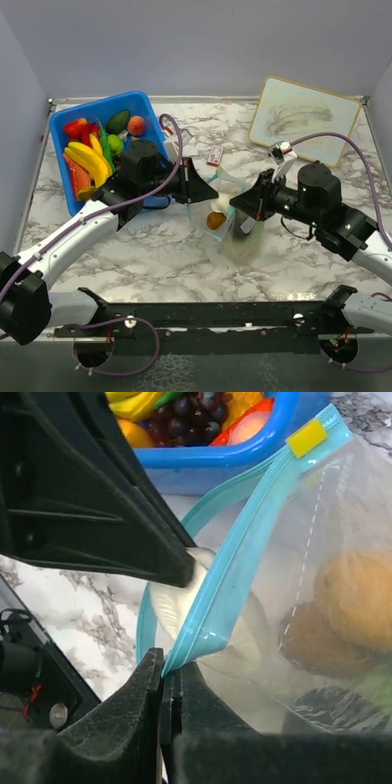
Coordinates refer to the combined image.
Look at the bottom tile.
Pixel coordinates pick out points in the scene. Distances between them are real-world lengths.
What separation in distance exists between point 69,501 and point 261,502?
0.08 metres

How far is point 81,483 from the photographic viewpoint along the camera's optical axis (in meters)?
0.17

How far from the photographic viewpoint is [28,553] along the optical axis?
7.42 inches

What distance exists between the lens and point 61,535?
189 millimetres

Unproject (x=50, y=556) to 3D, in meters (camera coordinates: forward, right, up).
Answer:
(0.188, -0.064, 0.014)

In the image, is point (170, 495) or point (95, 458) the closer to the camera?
point (95, 458)

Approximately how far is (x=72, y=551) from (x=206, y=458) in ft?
0.57

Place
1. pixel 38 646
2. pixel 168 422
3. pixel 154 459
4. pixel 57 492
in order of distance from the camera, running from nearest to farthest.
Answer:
pixel 57 492, pixel 154 459, pixel 168 422, pixel 38 646

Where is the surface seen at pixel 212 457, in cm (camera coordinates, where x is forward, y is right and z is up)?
(32.8, 1.2, 9.8)

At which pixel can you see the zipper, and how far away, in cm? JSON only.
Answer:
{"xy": [234, 557], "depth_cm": 14.0}

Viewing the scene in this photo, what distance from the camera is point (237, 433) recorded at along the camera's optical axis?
39.3cm

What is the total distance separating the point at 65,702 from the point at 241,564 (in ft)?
1.41

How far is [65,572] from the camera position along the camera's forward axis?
58.3cm

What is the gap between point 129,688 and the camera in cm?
10.3

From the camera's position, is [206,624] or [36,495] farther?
[36,495]

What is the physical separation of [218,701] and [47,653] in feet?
1.62

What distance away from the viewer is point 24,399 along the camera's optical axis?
5.92 inches

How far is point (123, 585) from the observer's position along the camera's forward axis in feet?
1.70
